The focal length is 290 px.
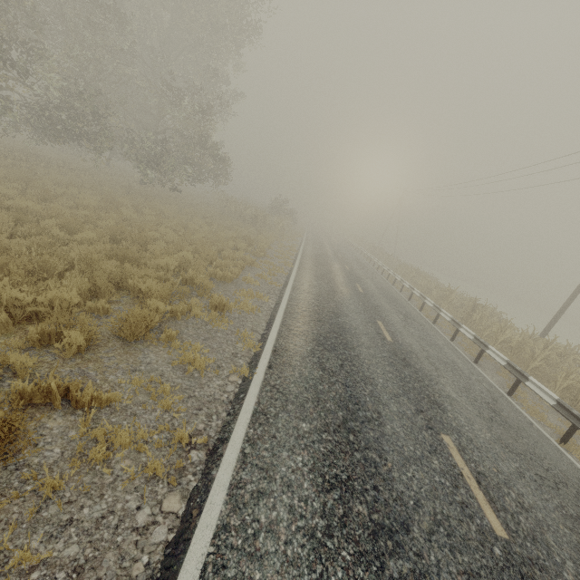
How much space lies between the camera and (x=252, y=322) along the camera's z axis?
7727mm

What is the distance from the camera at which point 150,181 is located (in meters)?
19.8

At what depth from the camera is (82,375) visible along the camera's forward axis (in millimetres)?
4168

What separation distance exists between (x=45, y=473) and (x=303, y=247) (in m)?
22.1

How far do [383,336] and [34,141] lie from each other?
2398 cm

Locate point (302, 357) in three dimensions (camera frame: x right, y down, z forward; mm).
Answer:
(273, 1506, 6469)

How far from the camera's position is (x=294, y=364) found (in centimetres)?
608

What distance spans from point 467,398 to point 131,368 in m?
7.66

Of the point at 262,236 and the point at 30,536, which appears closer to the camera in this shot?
the point at 30,536

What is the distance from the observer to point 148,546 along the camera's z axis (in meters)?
2.60

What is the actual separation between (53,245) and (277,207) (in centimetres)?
3057

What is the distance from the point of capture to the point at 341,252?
30.2 metres

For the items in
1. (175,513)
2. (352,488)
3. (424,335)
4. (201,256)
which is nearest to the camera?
(175,513)

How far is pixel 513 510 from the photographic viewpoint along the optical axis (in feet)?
13.8

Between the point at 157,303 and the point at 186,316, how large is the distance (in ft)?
3.35

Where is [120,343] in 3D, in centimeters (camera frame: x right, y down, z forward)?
(-299, 95, 510)

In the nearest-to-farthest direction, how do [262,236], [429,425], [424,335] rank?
[429,425] < [424,335] < [262,236]

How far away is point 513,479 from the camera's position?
4.90 meters

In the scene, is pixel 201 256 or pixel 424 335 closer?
pixel 201 256

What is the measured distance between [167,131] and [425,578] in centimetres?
3358

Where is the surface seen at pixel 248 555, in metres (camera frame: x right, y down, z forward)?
(-0.38, 2.44, 2.67)

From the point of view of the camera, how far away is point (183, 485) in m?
3.21

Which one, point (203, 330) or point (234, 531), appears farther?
point (203, 330)
